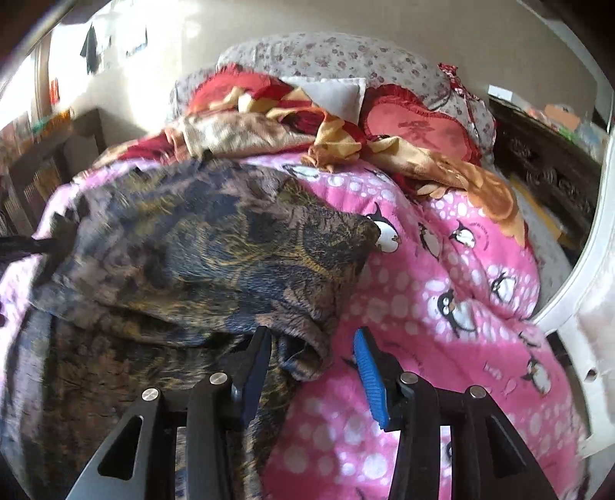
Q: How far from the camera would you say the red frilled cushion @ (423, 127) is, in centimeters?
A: ~57.0 cm.
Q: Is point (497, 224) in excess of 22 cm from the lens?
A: Yes.
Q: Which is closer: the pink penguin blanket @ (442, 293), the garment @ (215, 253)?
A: The garment.
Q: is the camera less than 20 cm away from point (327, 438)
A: Yes.
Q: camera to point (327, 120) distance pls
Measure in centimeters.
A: ~28.9 cm.
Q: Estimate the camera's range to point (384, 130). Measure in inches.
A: ~23.6 in.
